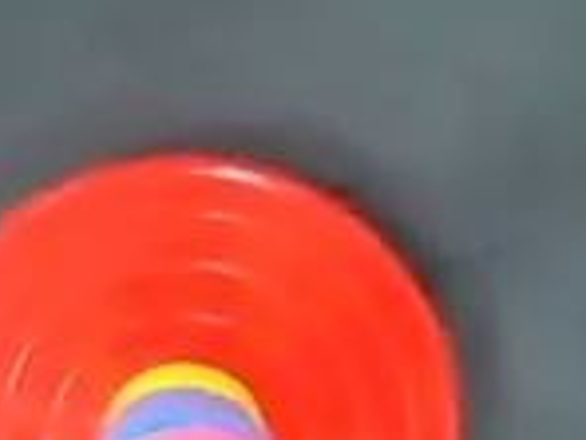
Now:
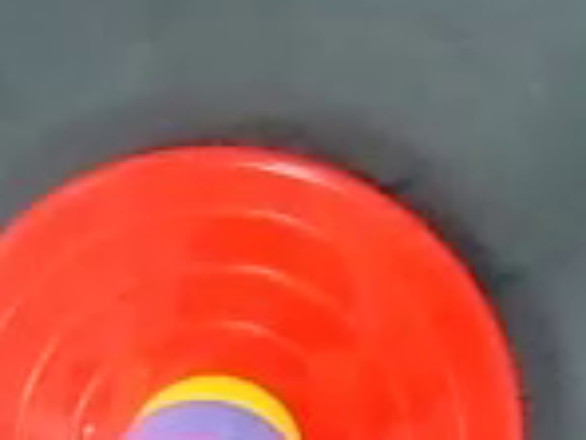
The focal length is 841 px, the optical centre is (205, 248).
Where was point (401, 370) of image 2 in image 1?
[351, 357]
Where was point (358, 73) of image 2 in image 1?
[308, 84]
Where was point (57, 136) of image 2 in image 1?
[29, 144]
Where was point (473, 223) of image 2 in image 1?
[413, 222]
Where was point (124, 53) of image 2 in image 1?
[91, 65]
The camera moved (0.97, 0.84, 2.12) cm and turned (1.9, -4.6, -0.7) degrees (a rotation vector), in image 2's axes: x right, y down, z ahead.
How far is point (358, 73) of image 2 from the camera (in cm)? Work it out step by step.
In image 1: (308, 84)
Lens distortion: small
Corrected for the turn = (308, 84) rotated by (-1.9, 4.6, 0.7) degrees = (378, 113)
Disparity in y = 113 - 73 = 40 px
Pixels from centre = 113 - 248 = -135 px
Depth = (focal length * move down - pixels from centre * move ahead) / disparity = (841 * 0.84 - (-135) * 2.12) / 40 = (706.44 - (-286.2)) / 40 = 992.64 / 40 = 24.8 cm
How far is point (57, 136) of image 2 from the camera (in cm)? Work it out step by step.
In image 1: (29, 144)
Lens distortion: small
Corrected for the turn = (29, 144) rotated by (-1.9, 4.6, 0.7) degrees = (100, 172)
Disparity in x = 100 - 57 = 43 px
Pixels from centre = 100 - 205 = -105 px
Depth = (focal length * move right - pixels from centre * move ahead) / disparity = (841 * 0.97 - (-105) * 2.12) / 43 = (815.77 - (-222.6)) / 43 = 1038.37 / 43 = 24.1 cm
